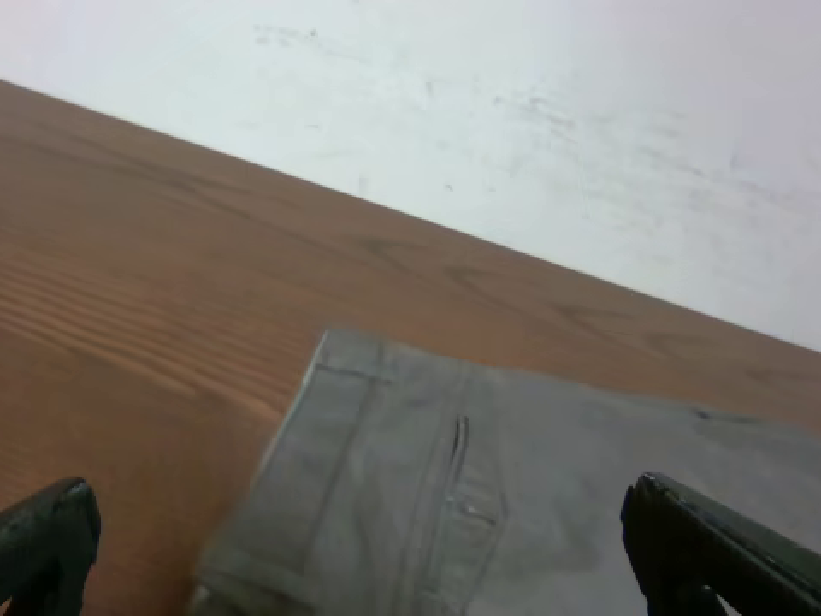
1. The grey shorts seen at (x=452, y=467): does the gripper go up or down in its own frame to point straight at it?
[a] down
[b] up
[a] down
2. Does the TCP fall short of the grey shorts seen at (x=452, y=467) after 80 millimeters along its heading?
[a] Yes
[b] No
[a] Yes
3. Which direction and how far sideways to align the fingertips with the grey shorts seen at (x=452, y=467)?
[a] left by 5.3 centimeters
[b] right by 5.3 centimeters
[b] right by 5.3 centimeters
